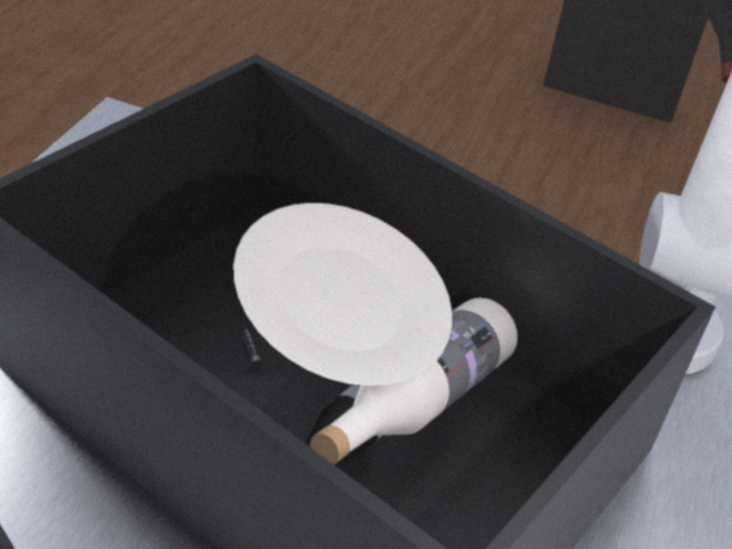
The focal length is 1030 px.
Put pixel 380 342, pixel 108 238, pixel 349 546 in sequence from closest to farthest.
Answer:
pixel 349 546 < pixel 380 342 < pixel 108 238

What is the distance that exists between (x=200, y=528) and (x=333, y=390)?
22.4 centimetres

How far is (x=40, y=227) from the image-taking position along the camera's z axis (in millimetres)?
1059

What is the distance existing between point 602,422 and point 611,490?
0.20m

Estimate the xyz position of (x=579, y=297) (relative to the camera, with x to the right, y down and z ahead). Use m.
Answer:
(0.220, 0.024, 1.052)

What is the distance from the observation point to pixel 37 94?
261.9 centimetres

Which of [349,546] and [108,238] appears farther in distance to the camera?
[108,238]

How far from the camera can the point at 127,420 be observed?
96.5 cm

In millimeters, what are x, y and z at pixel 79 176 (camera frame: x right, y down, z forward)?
(-295, -101, 1067)

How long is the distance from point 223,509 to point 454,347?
0.27m

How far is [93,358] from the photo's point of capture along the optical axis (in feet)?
3.11

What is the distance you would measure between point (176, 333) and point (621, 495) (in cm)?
51.8

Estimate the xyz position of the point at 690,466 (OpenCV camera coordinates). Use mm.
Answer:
(350, 207, 1099)

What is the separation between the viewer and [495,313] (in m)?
1.08

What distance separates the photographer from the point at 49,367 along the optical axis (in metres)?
1.02

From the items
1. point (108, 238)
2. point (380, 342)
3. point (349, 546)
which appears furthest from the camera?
point (108, 238)

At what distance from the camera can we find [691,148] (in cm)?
272.8

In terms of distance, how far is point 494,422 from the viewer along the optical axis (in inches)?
43.92

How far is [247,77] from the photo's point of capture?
120.3 centimetres

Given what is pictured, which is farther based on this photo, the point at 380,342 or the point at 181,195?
the point at 181,195

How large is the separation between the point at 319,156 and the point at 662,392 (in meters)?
0.48

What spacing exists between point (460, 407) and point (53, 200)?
1.580 feet
